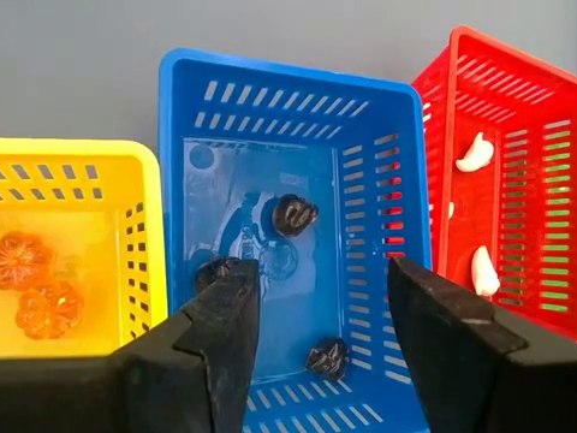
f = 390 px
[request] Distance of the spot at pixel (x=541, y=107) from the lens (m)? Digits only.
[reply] 0.243
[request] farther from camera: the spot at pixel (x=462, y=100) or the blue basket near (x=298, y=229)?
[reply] spot at pixel (x=462, y=100)
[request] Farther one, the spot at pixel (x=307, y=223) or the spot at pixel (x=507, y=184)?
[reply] spot at pixel (x=507, y=184)
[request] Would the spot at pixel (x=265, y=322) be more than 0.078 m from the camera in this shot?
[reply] yes
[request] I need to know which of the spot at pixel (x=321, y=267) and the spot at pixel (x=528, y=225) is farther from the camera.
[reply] spot at pixel (x=528, y=225)
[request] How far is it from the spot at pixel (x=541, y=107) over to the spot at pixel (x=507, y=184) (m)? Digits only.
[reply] 0.051
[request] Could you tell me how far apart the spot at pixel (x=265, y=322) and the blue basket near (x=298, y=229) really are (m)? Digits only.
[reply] 0.049
